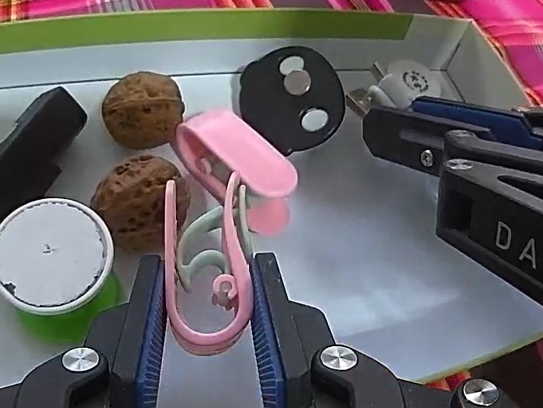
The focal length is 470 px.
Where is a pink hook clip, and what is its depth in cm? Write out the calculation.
Position in the image: (212, 137)
Endpoints: (185, 121), (289, 210)
Size in pixels = √((289 - 185)² + (210 - 121)²) = 137 px
True size ≈ 4.7 cm
Depth = focal length × true size / size in pixels = 470 × 4.7 / 137 = 16.1 cm
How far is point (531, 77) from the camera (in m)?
0.238
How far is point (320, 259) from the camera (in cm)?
15.6
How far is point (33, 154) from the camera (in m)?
0.144
